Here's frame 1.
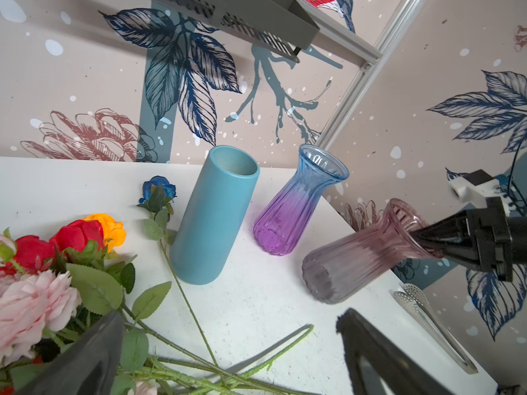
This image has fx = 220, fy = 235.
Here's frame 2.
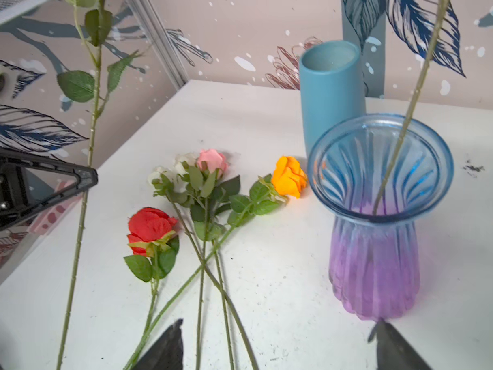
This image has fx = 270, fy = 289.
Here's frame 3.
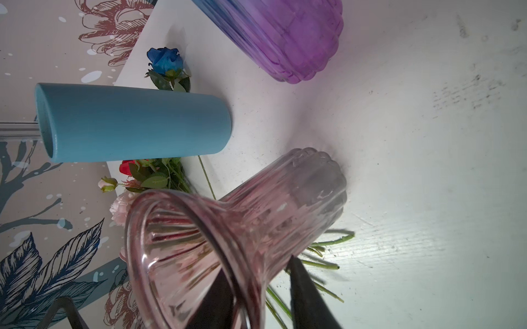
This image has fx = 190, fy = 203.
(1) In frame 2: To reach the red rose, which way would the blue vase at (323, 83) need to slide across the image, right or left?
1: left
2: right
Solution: 1
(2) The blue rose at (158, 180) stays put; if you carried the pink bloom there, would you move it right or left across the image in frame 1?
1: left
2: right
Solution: 2
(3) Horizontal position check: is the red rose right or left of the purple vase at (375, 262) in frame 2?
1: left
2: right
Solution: 1
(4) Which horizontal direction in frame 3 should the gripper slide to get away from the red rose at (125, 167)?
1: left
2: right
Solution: 2
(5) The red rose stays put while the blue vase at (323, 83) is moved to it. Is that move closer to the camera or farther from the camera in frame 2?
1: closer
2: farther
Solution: 2
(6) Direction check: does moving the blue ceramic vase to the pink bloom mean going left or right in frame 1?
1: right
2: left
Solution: 2
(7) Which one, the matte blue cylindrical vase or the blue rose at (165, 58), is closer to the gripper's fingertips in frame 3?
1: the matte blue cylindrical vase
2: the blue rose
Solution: 1
